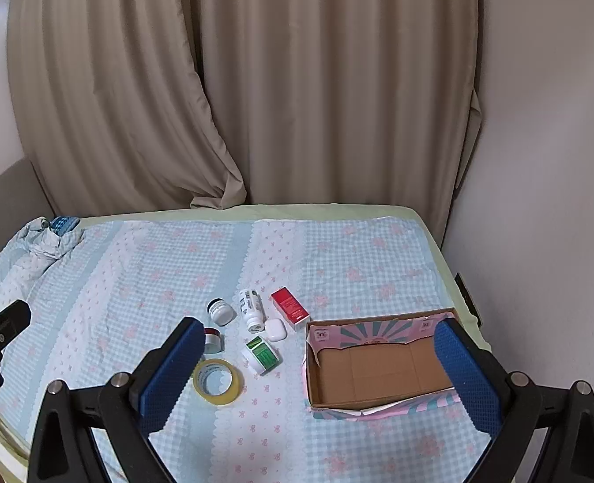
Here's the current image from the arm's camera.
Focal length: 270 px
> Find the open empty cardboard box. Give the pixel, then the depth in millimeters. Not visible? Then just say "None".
(375, 368), 498 mm
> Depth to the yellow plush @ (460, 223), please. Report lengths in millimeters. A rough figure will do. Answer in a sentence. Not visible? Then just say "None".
None
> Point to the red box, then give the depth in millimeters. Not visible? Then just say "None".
(290, 310), 598 mm
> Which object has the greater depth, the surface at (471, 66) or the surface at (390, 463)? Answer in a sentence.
My answer is the surface at (471, 66).
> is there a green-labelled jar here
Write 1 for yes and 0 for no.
1
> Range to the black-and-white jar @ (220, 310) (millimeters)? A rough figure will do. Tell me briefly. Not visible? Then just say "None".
Looks like 606 mm.
